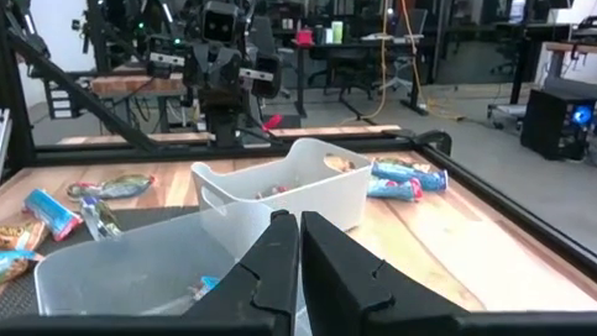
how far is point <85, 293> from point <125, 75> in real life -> Approximately 5.3 ft.
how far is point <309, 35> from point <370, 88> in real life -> Approximately 3.3 ft.
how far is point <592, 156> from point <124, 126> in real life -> Approximately 12.5 ft.
